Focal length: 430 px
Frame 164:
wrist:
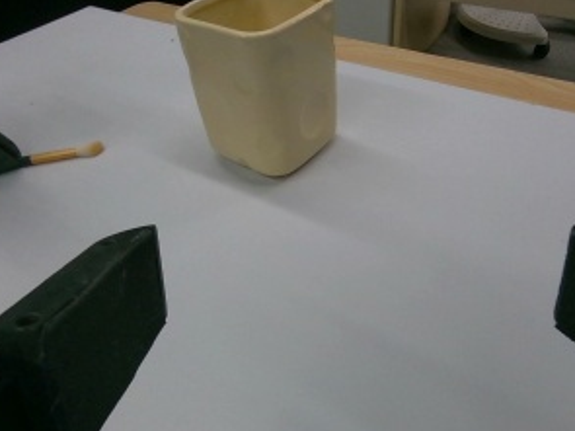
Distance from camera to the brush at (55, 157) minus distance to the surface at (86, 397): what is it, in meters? 0.288
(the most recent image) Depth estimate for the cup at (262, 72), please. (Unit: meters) 0.246
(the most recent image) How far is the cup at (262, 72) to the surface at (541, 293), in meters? 0.199
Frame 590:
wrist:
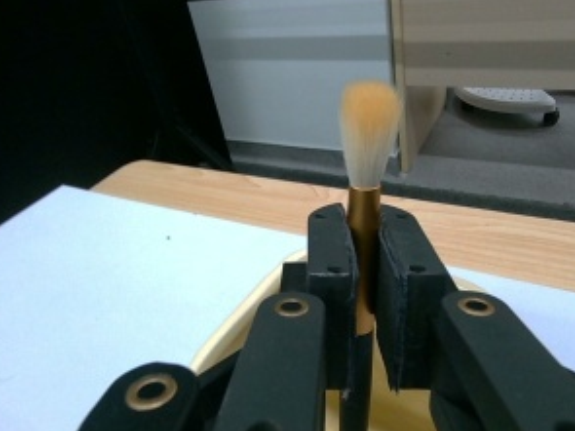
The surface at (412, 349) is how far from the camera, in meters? 0.078
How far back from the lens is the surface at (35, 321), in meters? 0.330
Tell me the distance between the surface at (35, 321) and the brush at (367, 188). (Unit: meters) 0.324
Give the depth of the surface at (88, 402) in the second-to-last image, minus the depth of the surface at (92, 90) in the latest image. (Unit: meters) -1.302
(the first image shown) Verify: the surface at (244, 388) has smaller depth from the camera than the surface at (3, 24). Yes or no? Yes.
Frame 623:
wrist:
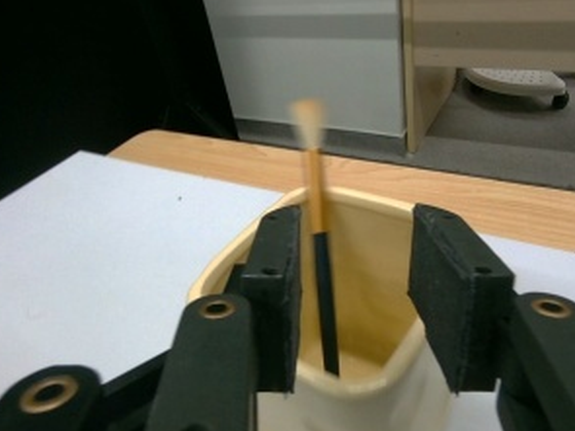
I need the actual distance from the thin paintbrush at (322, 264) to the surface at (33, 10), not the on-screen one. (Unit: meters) 1.393
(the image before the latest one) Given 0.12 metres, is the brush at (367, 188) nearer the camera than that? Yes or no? Yes.
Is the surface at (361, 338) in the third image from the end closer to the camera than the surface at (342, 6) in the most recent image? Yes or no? Yes.
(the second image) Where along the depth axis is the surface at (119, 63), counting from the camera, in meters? 1.415
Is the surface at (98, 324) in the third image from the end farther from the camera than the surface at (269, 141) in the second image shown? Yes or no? No.
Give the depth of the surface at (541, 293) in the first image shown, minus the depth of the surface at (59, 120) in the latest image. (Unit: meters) -1.114
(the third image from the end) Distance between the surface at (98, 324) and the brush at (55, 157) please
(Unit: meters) 0.332
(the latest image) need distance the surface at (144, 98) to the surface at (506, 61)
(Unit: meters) 1.184
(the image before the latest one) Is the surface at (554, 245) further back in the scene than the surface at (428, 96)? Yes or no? No.
